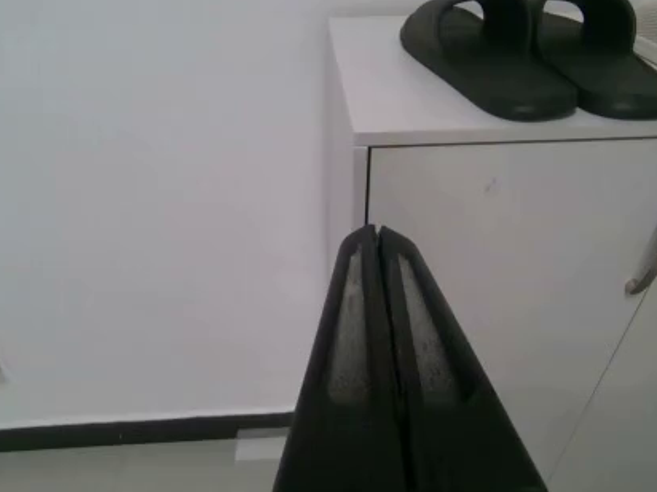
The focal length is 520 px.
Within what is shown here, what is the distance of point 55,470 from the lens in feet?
2.641

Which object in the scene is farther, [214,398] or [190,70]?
[214,398]

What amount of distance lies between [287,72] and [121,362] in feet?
1.562

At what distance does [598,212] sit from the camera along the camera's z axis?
1.098ft

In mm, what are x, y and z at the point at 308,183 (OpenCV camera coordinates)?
(-22, -69, 578)

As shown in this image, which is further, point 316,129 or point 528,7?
point 316,129

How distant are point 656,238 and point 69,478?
2.822ft

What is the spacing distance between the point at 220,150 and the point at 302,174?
90mm

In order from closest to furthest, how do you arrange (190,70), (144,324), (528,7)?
1. (528,7)
2. (190,70)
3. (144,324)

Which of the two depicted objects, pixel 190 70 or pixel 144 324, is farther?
pixel 144 324

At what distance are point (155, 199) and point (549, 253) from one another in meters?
0.416

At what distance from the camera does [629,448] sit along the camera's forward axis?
52.9 cm

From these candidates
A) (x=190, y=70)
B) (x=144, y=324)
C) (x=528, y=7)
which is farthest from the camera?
(x=144, y=324)

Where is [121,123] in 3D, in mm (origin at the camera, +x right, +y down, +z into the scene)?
(-208, -124, 525)

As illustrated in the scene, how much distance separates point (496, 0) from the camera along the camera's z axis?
35.9 centimetres

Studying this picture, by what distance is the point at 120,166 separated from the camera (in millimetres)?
552

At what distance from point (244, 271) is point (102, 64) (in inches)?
10.88

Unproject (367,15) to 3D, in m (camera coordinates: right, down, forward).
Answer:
(0.036, -0.214, 0.485)

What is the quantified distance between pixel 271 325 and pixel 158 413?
26.6 centimetres

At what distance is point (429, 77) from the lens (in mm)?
349

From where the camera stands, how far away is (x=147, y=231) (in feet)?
1.975

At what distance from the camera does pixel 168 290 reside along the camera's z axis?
65.6 centimetres

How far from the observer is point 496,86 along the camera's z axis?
30.6 cm
